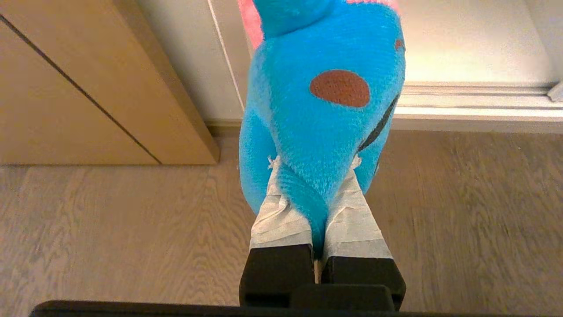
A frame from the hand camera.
Operator: From this vantage point, how far off is the spot at (232,294)?
Robot: Approx. 0.646 metres.
Operator: From this vantage point, how far off is the spot at (25,154)?
Robot: Approx. 0.728 metres.
Operator: From this vantage point, how far off is the wood floor @ (109,229)?
Robot: Approx. 0.727 metres.
Operator: From this vantage point, how far off is the spot at (470,189)?
Robot: Approx. 0.717 metres.
Operator: From this vantage point, how far off is the spot at (536,195)?
Robot: Approx. 0.701 metres.
Operator: From this vantage point, how far off is the spot at (233,208)?
Robot: Approx. 0.729 metres.
Operator: From where this photo was taken, how far away is the spot at (162,197)?
Robot: Approx. 0.752 metres.
Operator: distance from camera to the spot at (63,88)?
Robot: Approx. 0.479 metres.
